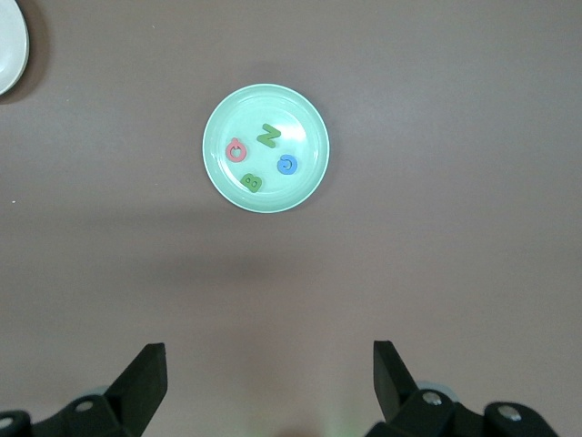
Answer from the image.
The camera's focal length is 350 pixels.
estimated width of the mint plate at pixel 303,126: 19.9 cm
